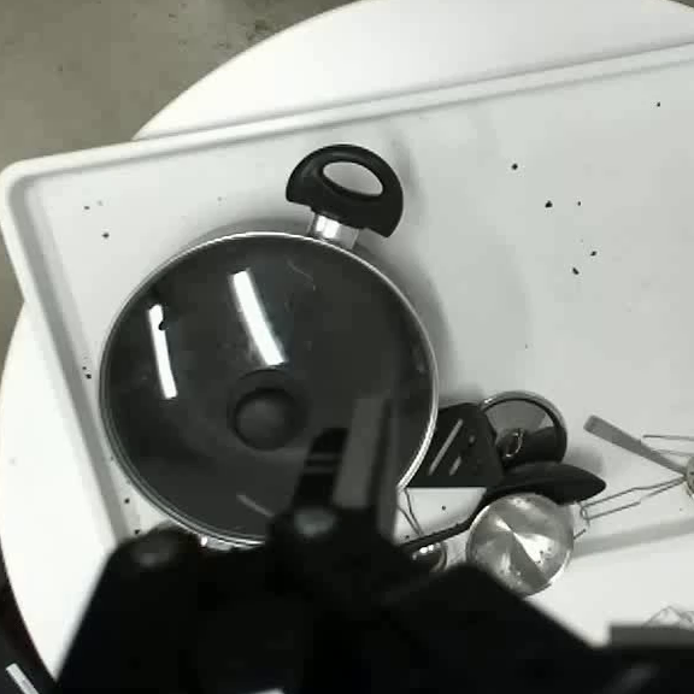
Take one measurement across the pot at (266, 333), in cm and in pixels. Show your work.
True span ≈ 25.1 cm
Edge pixels: (104, 422), (405, 297)
Span in pixels = √((405 - 104)² + (422 - 297)²) = 326 px
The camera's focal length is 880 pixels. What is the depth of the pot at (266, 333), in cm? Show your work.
Depth = focal length × true span / span in pixels = 880 × 25.1 / 326 = 67.8 cm
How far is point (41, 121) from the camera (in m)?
1.421
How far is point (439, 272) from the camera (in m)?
0.751
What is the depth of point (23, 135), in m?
1.425
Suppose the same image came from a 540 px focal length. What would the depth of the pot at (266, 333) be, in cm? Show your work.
Depth = focal length × true span / span in pixels = 540 × 25.1 / 326 = 41.6 cm
